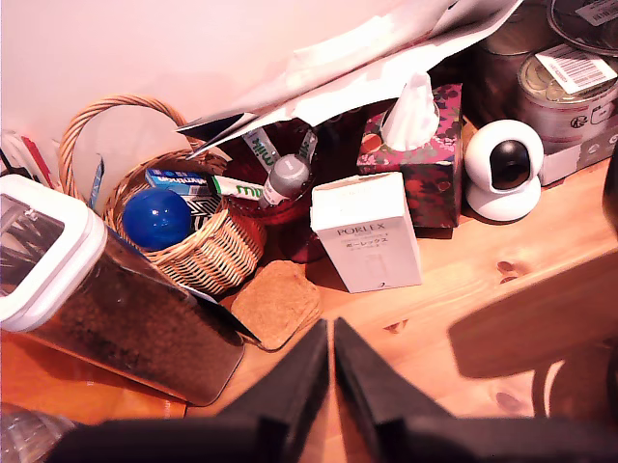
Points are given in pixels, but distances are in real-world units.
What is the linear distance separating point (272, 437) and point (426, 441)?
2.3cm

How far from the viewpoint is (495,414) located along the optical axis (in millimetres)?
324

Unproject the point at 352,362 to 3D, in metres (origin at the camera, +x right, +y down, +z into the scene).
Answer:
(0.009, 0.030, 0.101)

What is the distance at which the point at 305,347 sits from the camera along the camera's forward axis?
109mm

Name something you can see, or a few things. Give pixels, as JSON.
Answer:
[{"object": "tissue box", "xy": [425, 154]}, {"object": "white box", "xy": [365, 231]}, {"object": "blue ball", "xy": [156, 219]}, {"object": "clear lidded container", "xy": [87, 300]}, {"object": "cork coaster", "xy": [274, 304]}, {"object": "wicker basket", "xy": [197, 241]}]

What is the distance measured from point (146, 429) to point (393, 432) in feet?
0.110

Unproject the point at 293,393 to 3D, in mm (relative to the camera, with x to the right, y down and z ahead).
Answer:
(-4, 33, 88)

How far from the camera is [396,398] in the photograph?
0.084 meters

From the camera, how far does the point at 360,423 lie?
0.283ft

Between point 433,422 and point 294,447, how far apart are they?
0.106 feet

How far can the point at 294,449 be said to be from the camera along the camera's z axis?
0.078m

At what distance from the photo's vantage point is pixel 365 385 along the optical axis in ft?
0.294

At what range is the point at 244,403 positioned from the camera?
0.084m

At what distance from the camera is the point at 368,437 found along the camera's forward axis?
80mm
